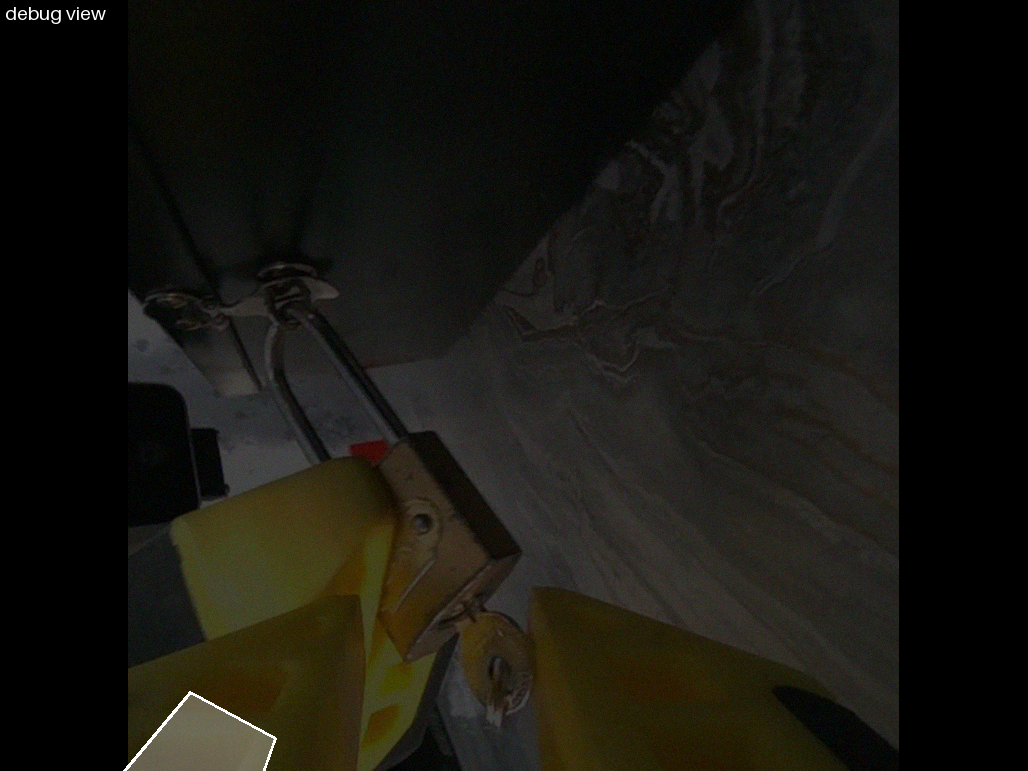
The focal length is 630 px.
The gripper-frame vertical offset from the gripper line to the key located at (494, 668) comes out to 10 mm down.
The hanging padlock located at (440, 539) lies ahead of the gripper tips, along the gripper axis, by 8 mm.
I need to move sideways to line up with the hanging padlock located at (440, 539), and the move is 1 mm to the left.
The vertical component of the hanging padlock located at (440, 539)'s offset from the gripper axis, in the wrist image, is 9 mm up.
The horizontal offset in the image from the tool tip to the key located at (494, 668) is 8 mm to the right.
